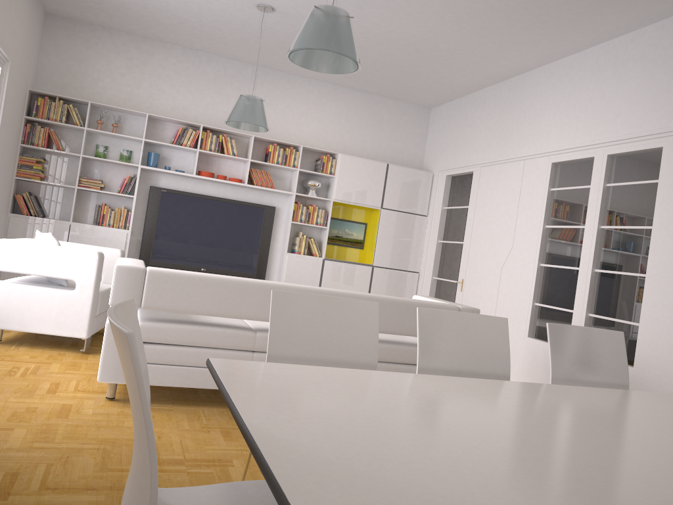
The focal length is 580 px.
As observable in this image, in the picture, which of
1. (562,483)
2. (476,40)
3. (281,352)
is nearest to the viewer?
(562,483)

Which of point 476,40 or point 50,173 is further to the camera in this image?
point 50,173

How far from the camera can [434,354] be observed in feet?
8.33

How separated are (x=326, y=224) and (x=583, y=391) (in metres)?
5.99

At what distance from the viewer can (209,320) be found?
400 cm

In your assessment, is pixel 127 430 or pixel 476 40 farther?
pixel 476 40

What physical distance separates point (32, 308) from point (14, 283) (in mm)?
265

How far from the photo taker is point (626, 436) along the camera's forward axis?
1.62 meters

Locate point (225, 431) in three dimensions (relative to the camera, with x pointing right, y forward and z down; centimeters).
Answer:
(-64, 336, 110)

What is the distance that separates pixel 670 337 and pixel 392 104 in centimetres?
532

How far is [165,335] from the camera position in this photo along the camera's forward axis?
144 inches

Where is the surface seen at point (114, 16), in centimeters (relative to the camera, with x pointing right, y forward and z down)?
(-263, 689, -265)

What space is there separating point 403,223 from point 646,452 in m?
6.94

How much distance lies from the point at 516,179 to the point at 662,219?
206 cm

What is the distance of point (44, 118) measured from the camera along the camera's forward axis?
6903 mm

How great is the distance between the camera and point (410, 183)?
8393 mm

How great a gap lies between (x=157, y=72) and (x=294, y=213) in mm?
2546

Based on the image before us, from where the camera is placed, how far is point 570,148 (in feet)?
19.1

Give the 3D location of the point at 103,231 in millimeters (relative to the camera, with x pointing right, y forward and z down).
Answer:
(-2825, 7064, -111)

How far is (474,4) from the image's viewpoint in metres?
5.25

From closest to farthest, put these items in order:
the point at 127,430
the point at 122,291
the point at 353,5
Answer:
the point at 127,430, the point at 122,291, the point at 353,5

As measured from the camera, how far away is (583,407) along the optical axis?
1.94 m
